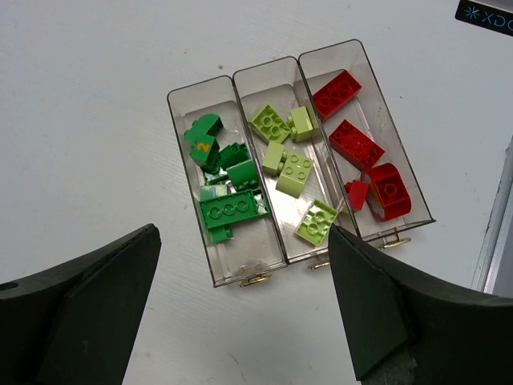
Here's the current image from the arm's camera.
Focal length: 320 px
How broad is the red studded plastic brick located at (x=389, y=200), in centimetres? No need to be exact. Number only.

4

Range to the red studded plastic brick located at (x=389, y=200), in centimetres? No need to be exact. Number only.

35

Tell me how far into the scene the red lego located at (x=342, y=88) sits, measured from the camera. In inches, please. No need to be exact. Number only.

16

